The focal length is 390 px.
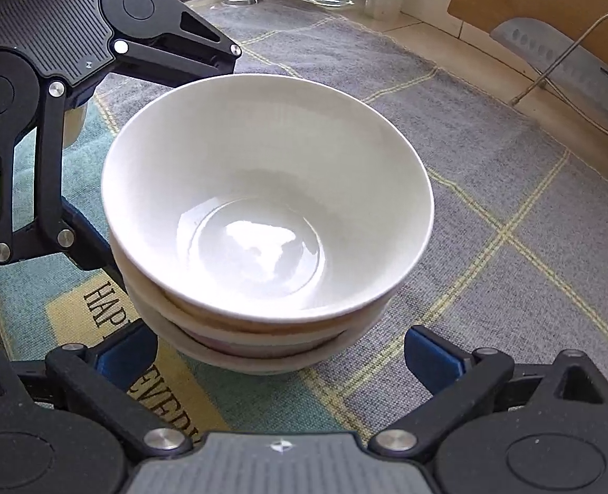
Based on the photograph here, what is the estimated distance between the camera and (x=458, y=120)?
303 millimetres

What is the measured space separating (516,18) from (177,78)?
13.14 inches

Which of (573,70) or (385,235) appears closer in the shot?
(385,235)

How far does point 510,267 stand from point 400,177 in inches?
5.22

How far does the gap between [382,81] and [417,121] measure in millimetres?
63

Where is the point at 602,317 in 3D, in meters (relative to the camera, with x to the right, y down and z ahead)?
(0.195, 0.047, 0.198)

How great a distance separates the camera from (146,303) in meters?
0.108

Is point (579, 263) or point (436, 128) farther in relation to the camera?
point (436, 128)

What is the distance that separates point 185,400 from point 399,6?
50.1 cm

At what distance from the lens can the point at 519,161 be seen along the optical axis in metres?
0.280

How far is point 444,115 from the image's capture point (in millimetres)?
308

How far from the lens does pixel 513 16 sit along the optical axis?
30.0 centimetres

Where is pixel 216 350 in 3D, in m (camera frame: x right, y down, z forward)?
(-0.025, 0.030, 0.110)

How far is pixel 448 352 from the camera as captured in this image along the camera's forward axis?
10.3cm

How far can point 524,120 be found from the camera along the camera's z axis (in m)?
0.320

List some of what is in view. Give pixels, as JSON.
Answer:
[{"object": "wire rack", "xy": [575, 68]}]

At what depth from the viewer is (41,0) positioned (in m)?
0.116

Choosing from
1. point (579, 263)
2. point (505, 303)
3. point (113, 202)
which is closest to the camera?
point (113, 202)
